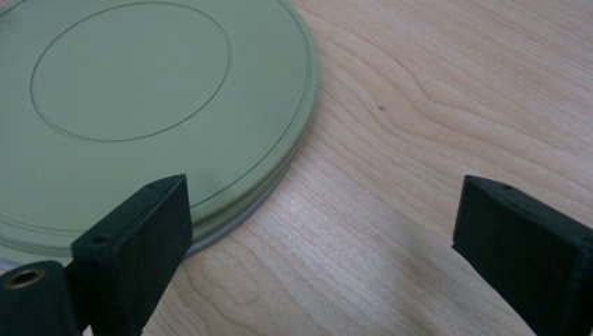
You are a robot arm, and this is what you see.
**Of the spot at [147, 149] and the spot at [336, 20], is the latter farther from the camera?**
yep

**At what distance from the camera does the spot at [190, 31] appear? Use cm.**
It's about 13.5 centimeters away.

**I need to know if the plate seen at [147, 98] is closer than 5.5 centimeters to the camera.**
nope

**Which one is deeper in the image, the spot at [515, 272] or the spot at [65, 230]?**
It would be the spot at [65, 230].

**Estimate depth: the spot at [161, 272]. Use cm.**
I'd say 7.1 centimeters.

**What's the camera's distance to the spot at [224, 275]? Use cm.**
10.8 centimeters from the camera.

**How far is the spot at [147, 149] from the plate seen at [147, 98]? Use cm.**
Around 2.2 centimeters.

